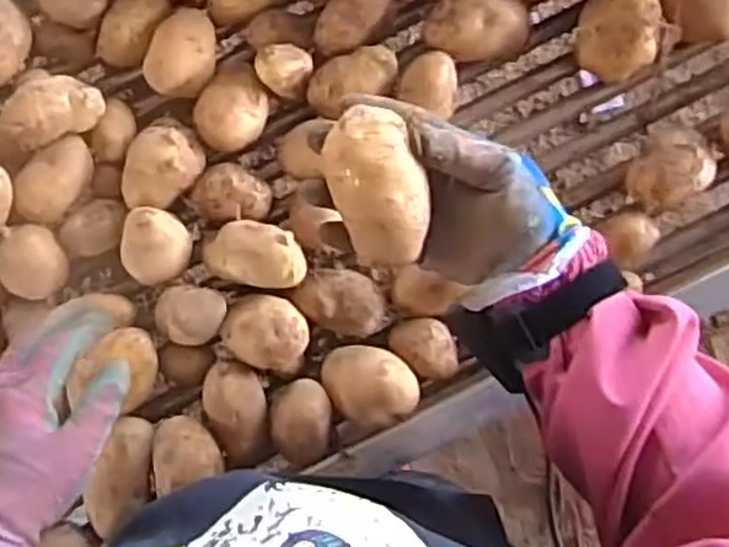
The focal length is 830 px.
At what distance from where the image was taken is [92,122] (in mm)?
638

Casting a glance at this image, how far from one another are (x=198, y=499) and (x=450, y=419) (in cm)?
21.2

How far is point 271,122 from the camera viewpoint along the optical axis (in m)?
0.671

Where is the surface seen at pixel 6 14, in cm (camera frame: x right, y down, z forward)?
(-29.4, -21.4, 64.2)

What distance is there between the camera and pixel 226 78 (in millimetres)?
654

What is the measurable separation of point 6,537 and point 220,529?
11.6cm

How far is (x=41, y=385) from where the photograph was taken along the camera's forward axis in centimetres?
45.4

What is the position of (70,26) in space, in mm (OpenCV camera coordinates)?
(-247, -208, 661)

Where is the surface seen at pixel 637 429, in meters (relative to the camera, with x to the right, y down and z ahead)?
(0.140, 0.081, 0.457)

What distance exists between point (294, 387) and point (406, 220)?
0.650 feet

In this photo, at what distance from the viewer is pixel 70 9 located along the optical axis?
25.77 inches

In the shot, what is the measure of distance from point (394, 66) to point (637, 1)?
7.22 inches

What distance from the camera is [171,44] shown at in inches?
25.33

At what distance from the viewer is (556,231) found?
493 mm

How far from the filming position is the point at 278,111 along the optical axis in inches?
26.32

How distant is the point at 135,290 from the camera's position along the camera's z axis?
67.1cm

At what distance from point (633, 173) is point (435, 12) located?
196 millimetres
